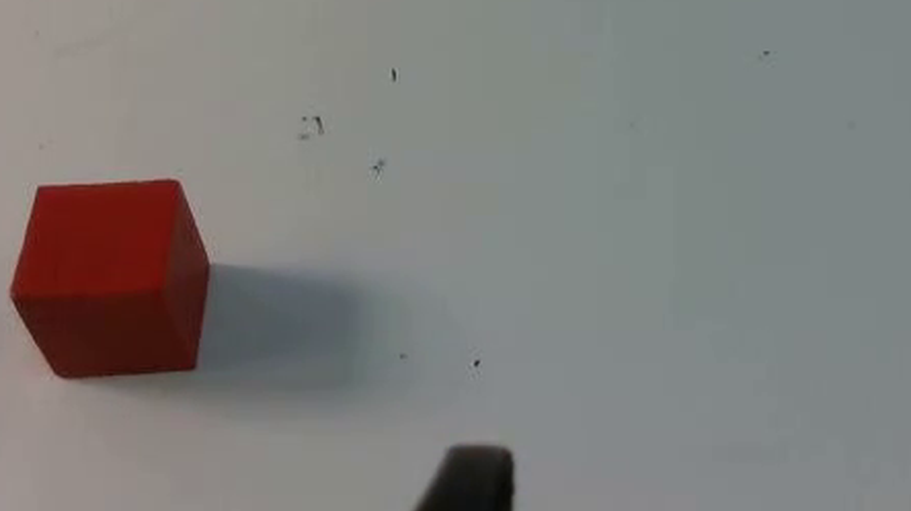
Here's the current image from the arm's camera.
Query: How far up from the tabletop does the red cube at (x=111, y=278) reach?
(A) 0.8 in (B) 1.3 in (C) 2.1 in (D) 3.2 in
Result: (C) 2.1 in
